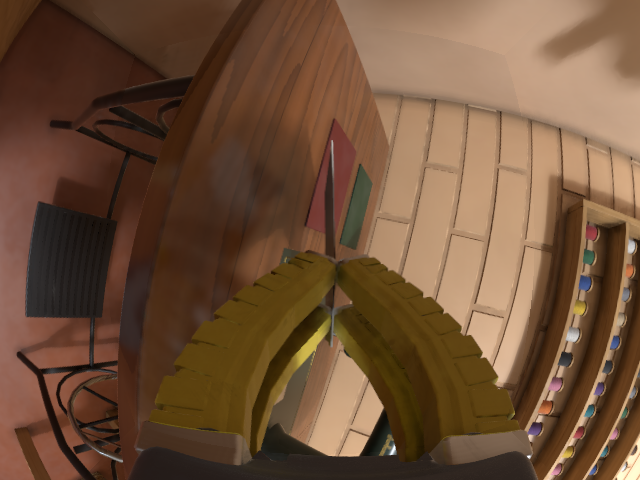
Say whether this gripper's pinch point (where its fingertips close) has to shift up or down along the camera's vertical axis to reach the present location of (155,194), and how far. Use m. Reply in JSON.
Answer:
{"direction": "up", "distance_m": 0.053}

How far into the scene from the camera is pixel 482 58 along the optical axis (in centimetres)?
37.8

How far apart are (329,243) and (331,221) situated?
20mm

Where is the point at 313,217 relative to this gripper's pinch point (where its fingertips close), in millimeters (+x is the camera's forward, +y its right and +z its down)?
(134, -14, -51)

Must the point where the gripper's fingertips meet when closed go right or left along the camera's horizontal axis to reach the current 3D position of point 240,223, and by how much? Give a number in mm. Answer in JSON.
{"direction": "left", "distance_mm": 62}

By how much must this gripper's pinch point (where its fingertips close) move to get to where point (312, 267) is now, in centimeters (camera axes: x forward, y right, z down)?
(-2.2, -1.1, -1.6)

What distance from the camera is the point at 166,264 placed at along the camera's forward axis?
13.0cm

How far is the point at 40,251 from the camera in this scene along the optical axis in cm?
39.1

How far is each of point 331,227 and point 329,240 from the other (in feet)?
0.056

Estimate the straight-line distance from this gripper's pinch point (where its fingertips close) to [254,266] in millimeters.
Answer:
87

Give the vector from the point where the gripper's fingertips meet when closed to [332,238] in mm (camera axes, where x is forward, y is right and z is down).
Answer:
(16, 0, -29)

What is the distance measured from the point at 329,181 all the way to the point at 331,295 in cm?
8.1

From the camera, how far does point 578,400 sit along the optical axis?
1.023 ft

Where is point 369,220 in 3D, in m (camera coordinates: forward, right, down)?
(0.511, 0.094, -0.037)

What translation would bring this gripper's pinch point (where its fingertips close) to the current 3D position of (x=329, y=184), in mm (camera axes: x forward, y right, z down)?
(45, -1, -67)

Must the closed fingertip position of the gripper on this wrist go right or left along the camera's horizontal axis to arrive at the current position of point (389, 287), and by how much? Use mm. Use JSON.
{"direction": "right", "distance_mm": 21}

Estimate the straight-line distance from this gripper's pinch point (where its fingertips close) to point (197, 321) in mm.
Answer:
92

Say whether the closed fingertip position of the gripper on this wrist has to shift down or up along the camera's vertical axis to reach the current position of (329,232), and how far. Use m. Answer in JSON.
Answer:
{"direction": "up", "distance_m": 0.033}

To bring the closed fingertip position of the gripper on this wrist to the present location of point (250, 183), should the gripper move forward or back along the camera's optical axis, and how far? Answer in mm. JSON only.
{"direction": "forward", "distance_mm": 37}

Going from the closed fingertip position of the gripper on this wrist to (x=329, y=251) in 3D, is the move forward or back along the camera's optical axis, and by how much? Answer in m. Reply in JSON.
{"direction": "forward", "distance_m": 0.037}
